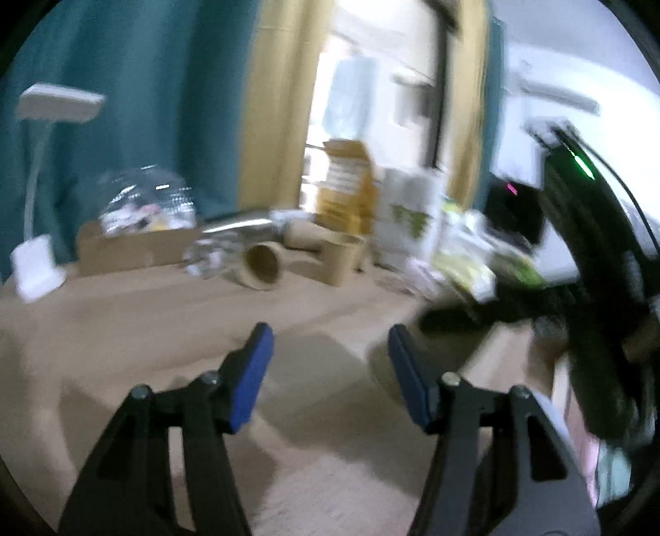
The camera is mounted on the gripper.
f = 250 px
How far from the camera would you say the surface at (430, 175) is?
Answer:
44.4 cm
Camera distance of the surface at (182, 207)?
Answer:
44.3 cm
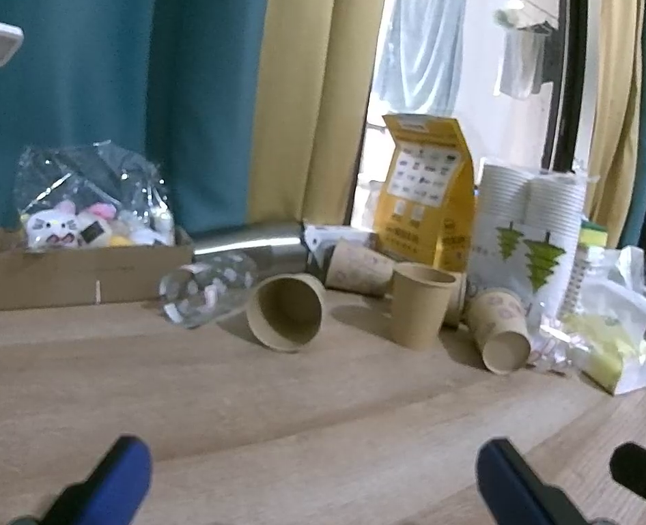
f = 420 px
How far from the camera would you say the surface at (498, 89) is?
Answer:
170.0 cm
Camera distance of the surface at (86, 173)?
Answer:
44.1 cm
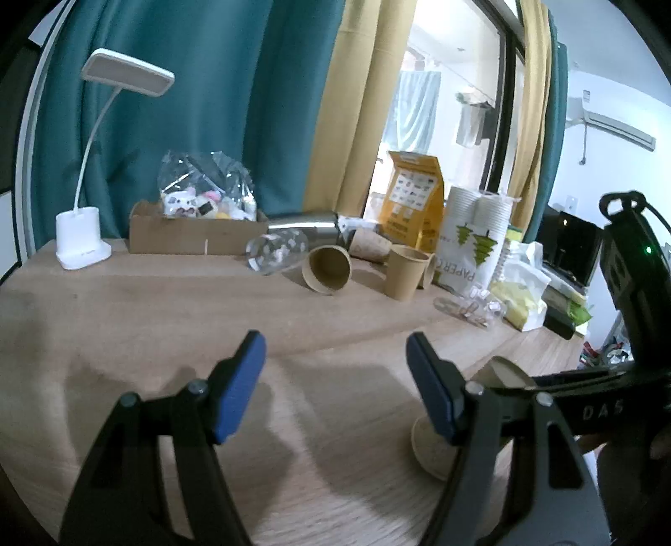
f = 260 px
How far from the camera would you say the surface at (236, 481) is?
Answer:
11.4 cm
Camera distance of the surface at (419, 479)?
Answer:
13.7 cm
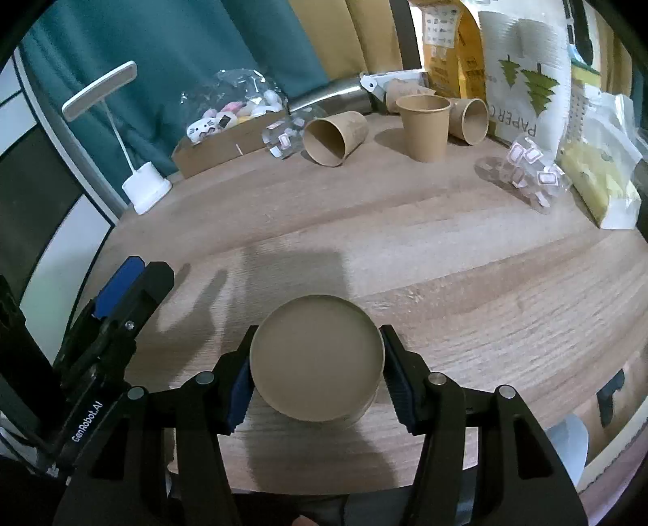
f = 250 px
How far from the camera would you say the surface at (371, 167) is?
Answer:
30.6 cm
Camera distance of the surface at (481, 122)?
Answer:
27.1 cm
